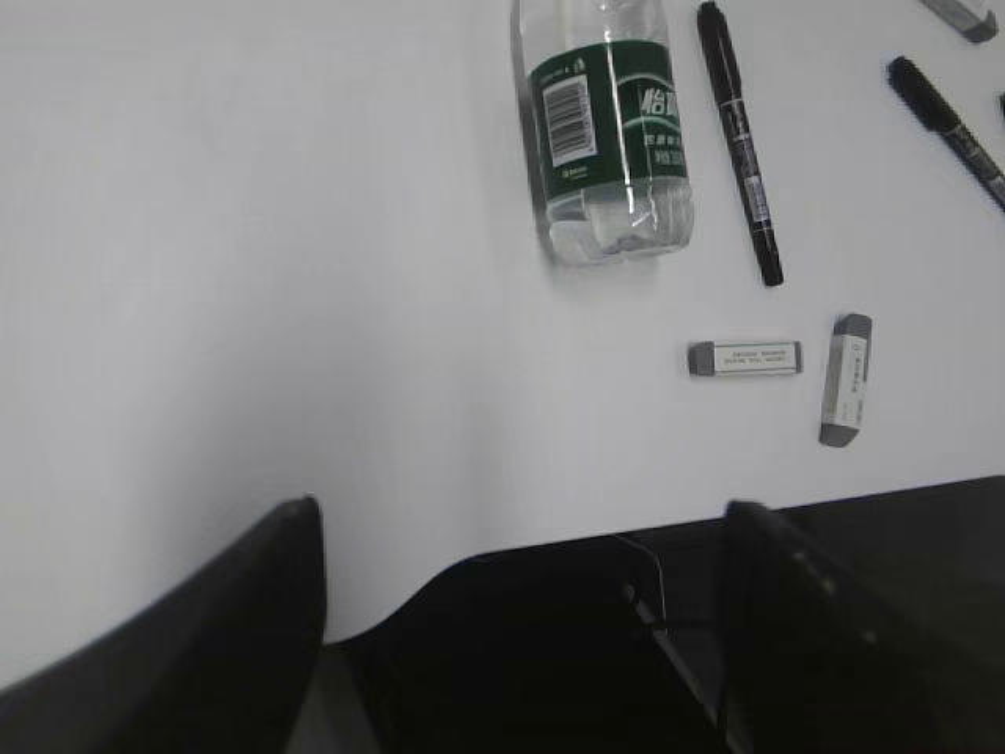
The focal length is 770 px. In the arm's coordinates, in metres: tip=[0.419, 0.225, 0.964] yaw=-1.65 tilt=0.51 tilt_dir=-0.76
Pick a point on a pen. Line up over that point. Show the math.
Pen: at (713, 30)
Going straight down, the gripper lands at: (345, 449)
Error right in the picture: about 0.168 m
Error up in the picture: about 0.192 m
Picture right, in the arm's axes = (cos(yaw), sin(yaw)) = (cos(-1.65), sin(-1.65)) = (-0.079, -0.997)
Picture up, in the arm's axes = (-sin(yaw), cos(yaw)) = (0.997, -0.079)
Move = error right * picture right + error up * picture up = 0.168 * (-0.079, -0.997) + 0.192 * (0.997, -0.079) = (0.178, -0.183) m
New position = tip + move = (0.419, 0.225) + (0.178, -0.183) = (0.597, 0.042) m
Distance to move = sqrt(0.178^2 + (-0.183)^2) = 0.255 m
Lined up before moving (within 0.02 m)? 0.255 >= 0.02, so no
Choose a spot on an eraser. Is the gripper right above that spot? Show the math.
Eraser: at (710, 360)
Going straight down, the gripper lands at: (345, 449)
Error right in the picture: about 0.165 m
Error up in the picture: about 0.037 m
Picture right, in the arm's axes = (cos(yaw), sin(yaw)) = (cos(-1.65), sin(-1.65)) = (-0.079, -0.997)
Picture up, in the arm's axes = (-sin(yaw), cos(yaw)) = (0.997, -0.079)
Move = error right * picture right + error up * picture up = 0.165 * (-0.079, -0.997) + 0.037 * (0.997, -0.079) = (0.024, -0.167) m
New position = tip + move = (0.419, 0.225) + (0.024, -0.167) = (0.443, 0.058) m
Distance to move = sqrt(0.024^2 + (-0.167)^2) = 0.169 m
Lined up (within 0.02 m)? 0.169 >= 0.02, so no
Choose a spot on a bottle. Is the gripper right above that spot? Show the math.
Bottle: at (594, 54)
Going straight down, the gripper lands at: (345, 449)
Error right in the picture: about 0.083 m
Error up in the picture: about 0.150 m
Picture right, in the arm's axes = (cos(yaw), sin(yaw)) = (cos(-1.65), sin(-1.65)) = (-0.079, -0.997)
Picture up, in the arm's axes = (-sin(yaw), cos(yaw)) = (0.997, -0.079)
Move = error right * picture right + error up * picture up = 0.083 * (-0.079, -0.997) + 0.150 * (0.997, -0.079) = (0.143, -0.095) m
New position = tip + move = (0.419, 0.225) + (0.143, -0.095) = (0.562, 0.130) m
Distance to move = sqrt(0.143^2 + (-0.095)^2) = 0.172 m
Lined up (within 0.02 m)? 0.172 >= 0.02, so no
